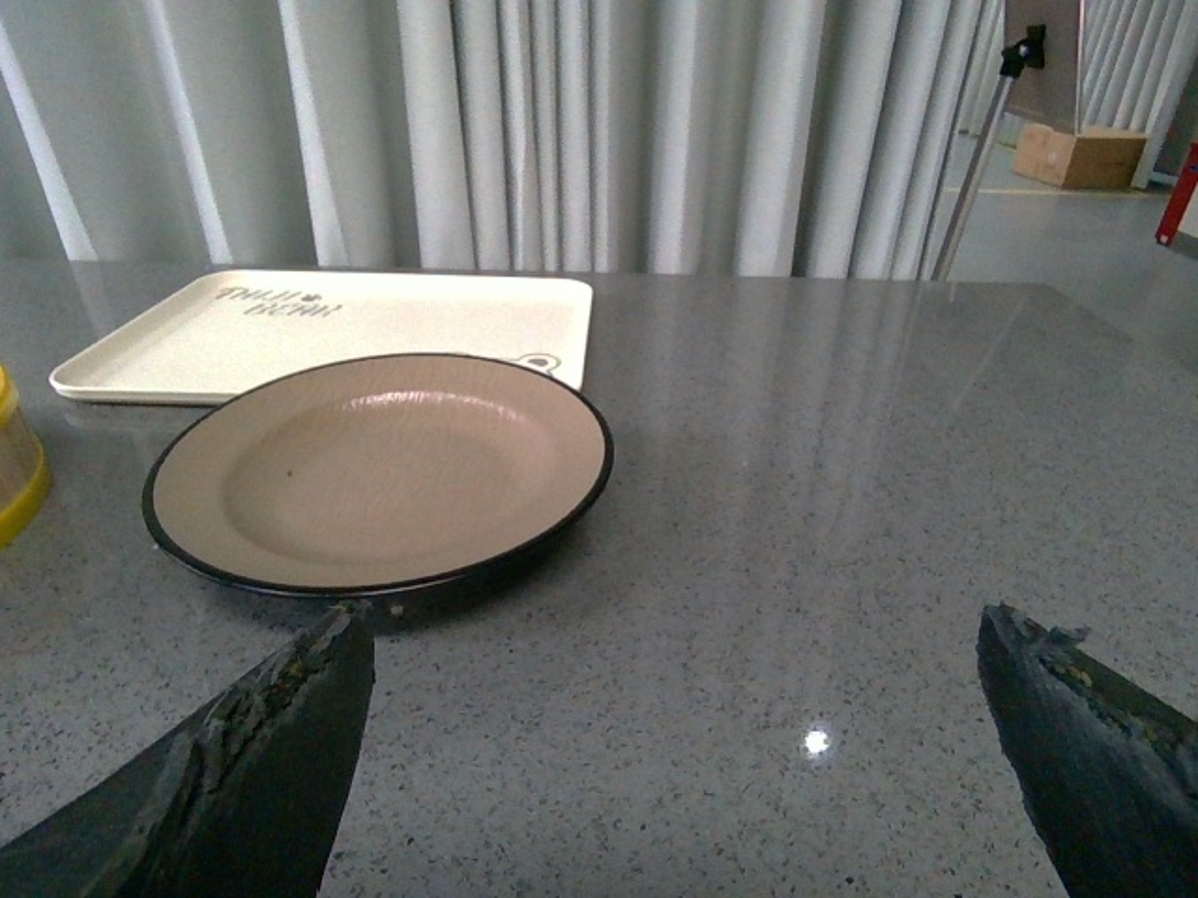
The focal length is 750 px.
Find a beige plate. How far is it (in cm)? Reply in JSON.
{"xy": [380, 476], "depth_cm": 41.5}
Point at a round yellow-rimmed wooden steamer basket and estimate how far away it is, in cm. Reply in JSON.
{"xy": [23, 457], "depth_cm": 40.0}
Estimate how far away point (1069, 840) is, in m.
0.083
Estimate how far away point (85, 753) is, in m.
0.275
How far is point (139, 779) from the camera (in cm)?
6.6
